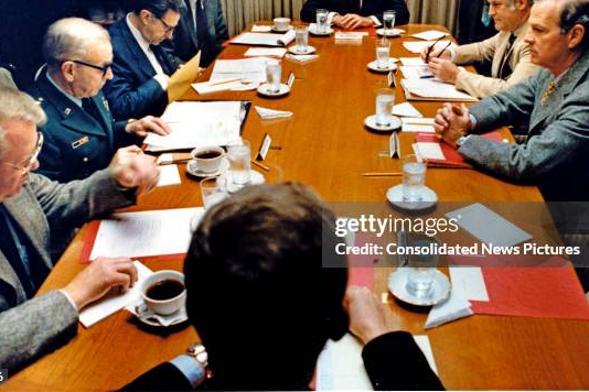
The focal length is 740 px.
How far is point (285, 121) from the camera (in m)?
2.58
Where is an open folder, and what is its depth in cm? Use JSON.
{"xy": [183, 78], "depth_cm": 297.8}
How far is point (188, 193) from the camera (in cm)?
213.5
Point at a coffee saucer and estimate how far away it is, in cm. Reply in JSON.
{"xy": [416, 300], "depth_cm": 169.2}
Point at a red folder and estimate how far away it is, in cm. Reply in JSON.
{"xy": [449, 150], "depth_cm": 234.5}
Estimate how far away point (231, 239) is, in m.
1.24
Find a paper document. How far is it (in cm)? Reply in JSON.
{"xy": [352, 363], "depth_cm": 157.4}
